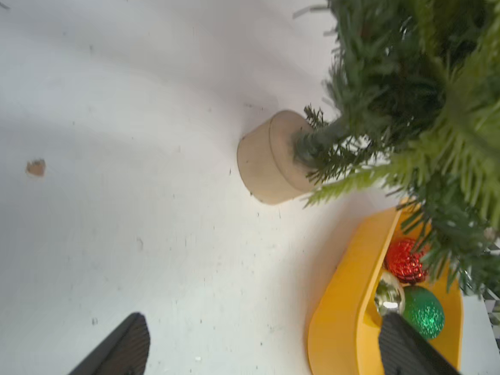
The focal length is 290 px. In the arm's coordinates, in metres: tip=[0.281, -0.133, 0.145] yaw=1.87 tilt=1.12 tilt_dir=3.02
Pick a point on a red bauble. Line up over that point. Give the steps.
Red bauble: at (402, 263)
Spot straight below the gripper: (110, 315)
Gap right in the picture ≈ 0.350 m
Gap up in the picture ≈ 0.058 m
Picture right, in the arm's axes = (cos(yaw), sin(yaw)) = (cos(1.87), sin(1.87)) = (-0.295, 0.956)
Picture up, in the arm's axes = (-sin(yaw), cos(yaw)) = (-0.956, -0.295)
Move = gap right × picture right + gap up × picture up = 0.350 × (-0.295, 0.956) + 0.058 × (-0.956, -0.295) = (-0.159, 0.317) m
Target = tip + move = (0.281, -0.133) + (-0.159, 0.317) = (0.122, 0.184) m
Length of the move = √((-0.159)² + 0.317²) = 0.355 m
Lined up before the move (within 0.02 m)? 0.355 ≥ 0.02, so no
